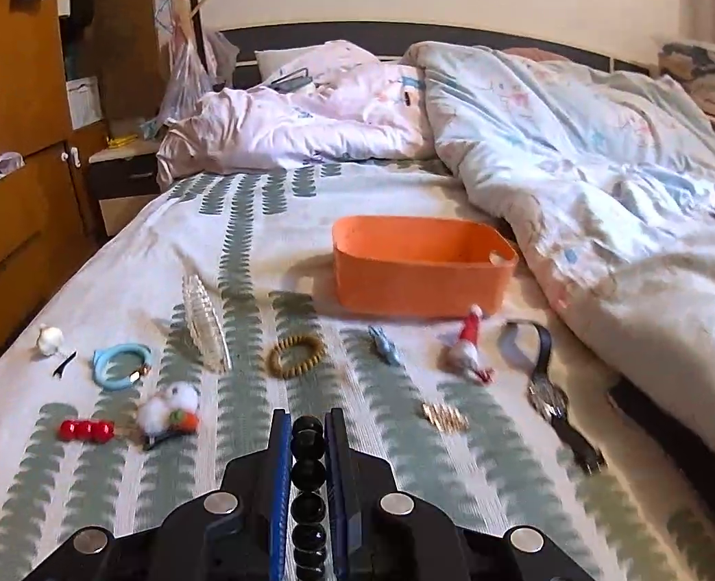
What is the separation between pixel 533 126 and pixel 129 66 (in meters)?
1.66

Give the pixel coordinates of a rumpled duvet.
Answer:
(620,206)

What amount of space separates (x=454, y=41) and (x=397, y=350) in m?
1.67

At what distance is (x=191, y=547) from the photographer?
5.5 centimetres

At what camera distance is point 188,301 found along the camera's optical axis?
42.0cm

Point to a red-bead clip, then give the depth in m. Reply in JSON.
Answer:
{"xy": [86, 431], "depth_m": 0.296}

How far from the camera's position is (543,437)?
0.31 m

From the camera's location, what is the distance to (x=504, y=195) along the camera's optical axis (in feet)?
2.05

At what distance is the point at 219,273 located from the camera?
54.4 cm

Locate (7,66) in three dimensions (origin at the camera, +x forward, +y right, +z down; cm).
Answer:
(92.1, -114.4, -80.0)

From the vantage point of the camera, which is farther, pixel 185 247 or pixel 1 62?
pixel 1 62

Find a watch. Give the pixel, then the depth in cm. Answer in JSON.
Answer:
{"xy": [545, 390], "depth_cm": 36.0}

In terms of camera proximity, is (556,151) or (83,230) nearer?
(556,151)

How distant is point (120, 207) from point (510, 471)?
1.76m

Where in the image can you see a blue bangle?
[118, 359]

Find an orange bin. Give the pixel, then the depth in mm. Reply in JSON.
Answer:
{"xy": [418, 275], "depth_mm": 421}

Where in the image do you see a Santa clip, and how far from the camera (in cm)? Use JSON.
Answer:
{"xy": [467, 347], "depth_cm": 37.5}

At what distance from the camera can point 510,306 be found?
479 millimetres

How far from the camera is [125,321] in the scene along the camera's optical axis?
1.481 feet

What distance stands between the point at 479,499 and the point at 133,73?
2.02m

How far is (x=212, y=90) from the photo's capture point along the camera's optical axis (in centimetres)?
133.7

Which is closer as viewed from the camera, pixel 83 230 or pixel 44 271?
pixel 44 271

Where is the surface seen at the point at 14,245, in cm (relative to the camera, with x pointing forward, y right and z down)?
(92.8, -97.7, -15.0)
